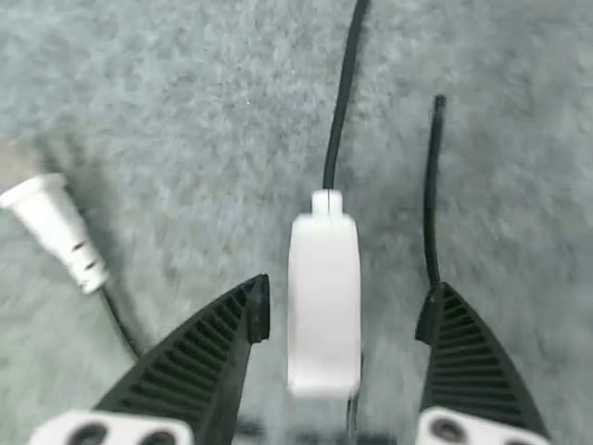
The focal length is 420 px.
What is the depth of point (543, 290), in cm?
15.5
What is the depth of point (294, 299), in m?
0.124
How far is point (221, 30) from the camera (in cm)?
14.8
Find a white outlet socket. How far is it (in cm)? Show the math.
Location: (323, 307)
Edge pixels: (288, 294), (360, 294)
Apparent size = 360 - 288 = 72 px
True size ~ 2.1 cm
Distance = focal length * true size / apparent size = 420 * 2.1 / 72 = 12.2 cm
